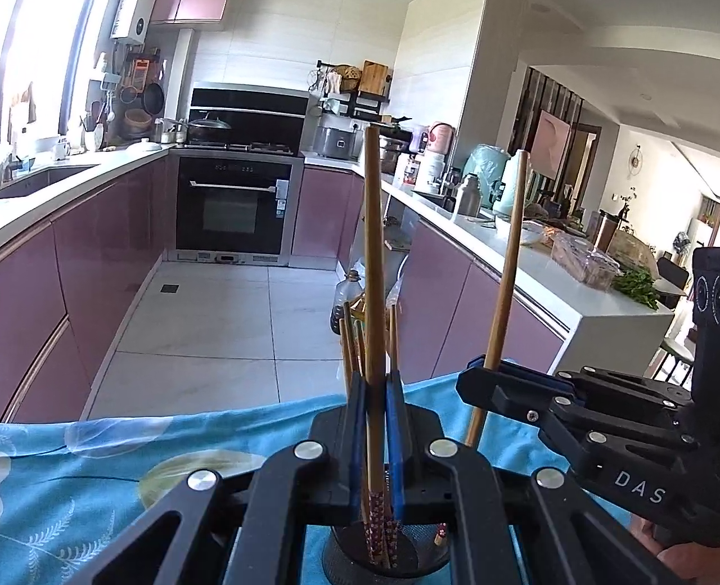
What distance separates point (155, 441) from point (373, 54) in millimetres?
2966

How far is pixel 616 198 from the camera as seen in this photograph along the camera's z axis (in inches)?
145.53

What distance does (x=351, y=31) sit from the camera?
221.3 cm

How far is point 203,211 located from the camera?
2115 mm

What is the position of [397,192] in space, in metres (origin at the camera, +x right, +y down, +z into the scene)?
(0.167, -0.451, 1.516)

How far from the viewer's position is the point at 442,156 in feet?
5.481

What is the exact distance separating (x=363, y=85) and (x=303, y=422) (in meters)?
2.752

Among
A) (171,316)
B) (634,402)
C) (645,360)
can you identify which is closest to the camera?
(634,402)

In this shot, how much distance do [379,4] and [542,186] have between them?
8.462 feet

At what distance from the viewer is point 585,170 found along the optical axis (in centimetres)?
363.1

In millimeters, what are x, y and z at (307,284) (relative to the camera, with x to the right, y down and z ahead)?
(-350, -51, 2317)

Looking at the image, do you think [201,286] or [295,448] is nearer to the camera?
[295,448]

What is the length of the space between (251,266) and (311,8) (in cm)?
211.6

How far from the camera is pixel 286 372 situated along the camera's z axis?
1519 mm

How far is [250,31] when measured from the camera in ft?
6.634

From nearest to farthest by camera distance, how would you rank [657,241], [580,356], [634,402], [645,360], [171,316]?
1. [634,402]
2. [580,356]
3. [645,360]
4. [171,316]
5. [657,241]

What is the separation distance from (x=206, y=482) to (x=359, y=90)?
2900mm

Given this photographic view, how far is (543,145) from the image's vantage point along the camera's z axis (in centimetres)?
315.5

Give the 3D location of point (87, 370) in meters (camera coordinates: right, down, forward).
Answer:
(-1.017, 0.288, 0.967)

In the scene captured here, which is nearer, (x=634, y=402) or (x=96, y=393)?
(x=634, y=402)

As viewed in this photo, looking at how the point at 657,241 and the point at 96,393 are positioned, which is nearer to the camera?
the point at 96,393

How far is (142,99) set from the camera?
1896 millimetres

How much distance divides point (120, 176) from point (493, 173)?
1703 mm
